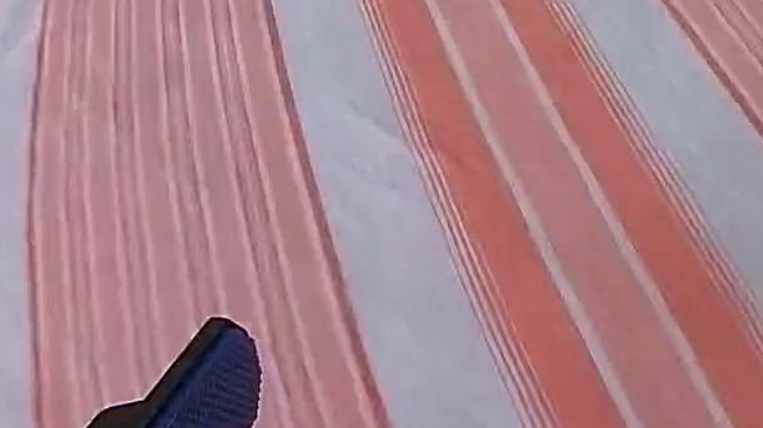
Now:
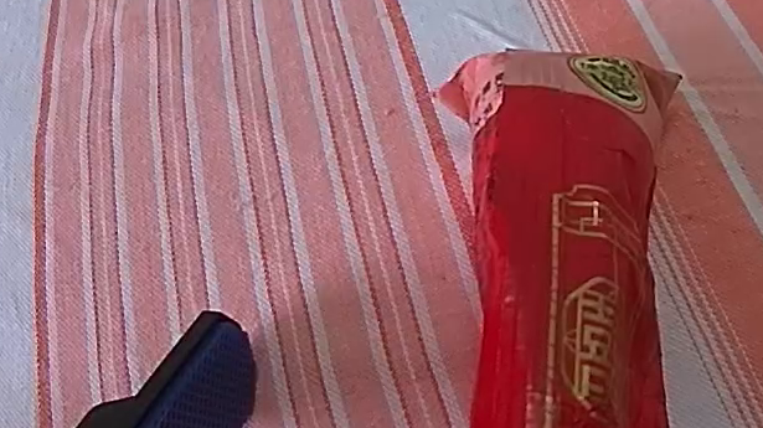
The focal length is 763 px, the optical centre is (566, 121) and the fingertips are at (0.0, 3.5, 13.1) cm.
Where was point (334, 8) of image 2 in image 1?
[245, 99]
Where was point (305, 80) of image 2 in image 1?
[225, 158]
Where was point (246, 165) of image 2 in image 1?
[181, 221]
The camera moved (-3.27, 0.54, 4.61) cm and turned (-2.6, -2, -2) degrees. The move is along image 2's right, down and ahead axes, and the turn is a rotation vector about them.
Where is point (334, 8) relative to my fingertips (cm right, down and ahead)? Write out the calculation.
Match in image 1: (245, 99)
Lens distortion: too large to triangulate
Depth ≈ 15.5 cm
Right of the camera ≈ -4.9 cm
Down from the camera ≈ -2.4 cm
From the fingertips = (right, down, depth) - fingertips = (-4.9, -2.4, 15.5) - (0.0, 3.5, 13.1) = (-4.9, -5.9, 2.4) cm
If I closed now, would that point be between the fingertips? no
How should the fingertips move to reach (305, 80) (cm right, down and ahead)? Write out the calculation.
Match in image 1: (225, 158)
Lens distortion: too large to triangulate
Depth ≈ 14.3 cm
Right of the camera ≈ -5.1 cm
Down from the camera ≈ -0.8 cm
From the fingertips = (right, down, depth) - fingertips = (-5.1, -0.8, 14.3) - (0.0, 3.5, 13.1) = (-5.1, -4.3, 1.2) cm
If I closed now, would that point be between the fingertips? no
